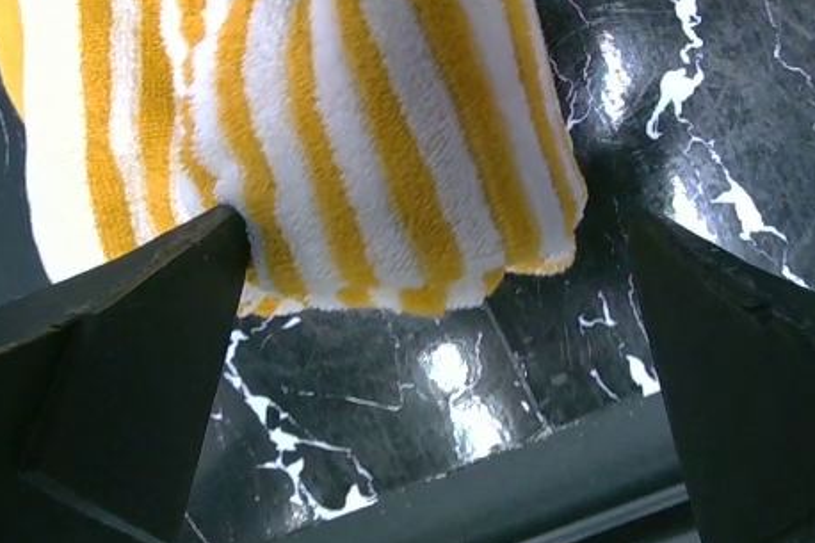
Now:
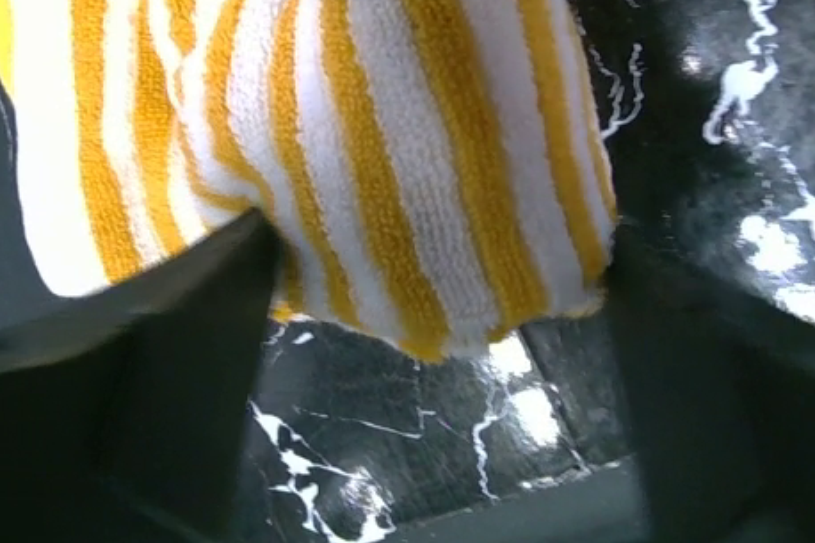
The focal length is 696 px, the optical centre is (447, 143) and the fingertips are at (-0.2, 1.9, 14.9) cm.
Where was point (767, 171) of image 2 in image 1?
[698, 162]
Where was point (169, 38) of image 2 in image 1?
[179, 34]
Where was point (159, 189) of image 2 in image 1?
[160, 185]
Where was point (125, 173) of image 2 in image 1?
[129, 171]
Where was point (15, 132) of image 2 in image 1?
[20, 136]
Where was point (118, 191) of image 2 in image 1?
[121, 188]
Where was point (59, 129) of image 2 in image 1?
[67, 132]
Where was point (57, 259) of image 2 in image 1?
[61, 253]
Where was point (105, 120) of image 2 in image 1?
[112, 123]
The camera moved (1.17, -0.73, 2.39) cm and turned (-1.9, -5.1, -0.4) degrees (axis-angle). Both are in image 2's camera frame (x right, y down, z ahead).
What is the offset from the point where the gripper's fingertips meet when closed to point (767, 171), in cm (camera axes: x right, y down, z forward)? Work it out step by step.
Match in image 1: (698, 162)
Lens distortion: small
With the camera's turn undone = (698, 162) rotated by (1.9, 5.1, 0.4) degrees = (770, 141)
Parallax in y = 141 - 171 = -30 px
Pixels from centre = 141 - 143 = -2 px
Depth = (focal length * move down - pixels from centre * move ahead) / parallax = (696 * (-0.73) - (-2) * 2.39) / (-30) = (-508.08 - (-4.78)) / (-30) = -503.3 / (-30) = 16.8 cm
Right of the camera = (x - centre x) * depth / focal length = (767 - 447) * 16.8 / 696 = 7.7 cm
Down from the camera = (y - centre y) * depth / focal length = (171 - 143) * 16.8 / 696 = 0.7 cm
From the fingertips = (right, down, depth) - fingertips = (7.7, 0.7, 16.8) - (-0.2, 1.9, 14.9) = (7.9, -1.2, 1.9) cm
Between the fingers? no
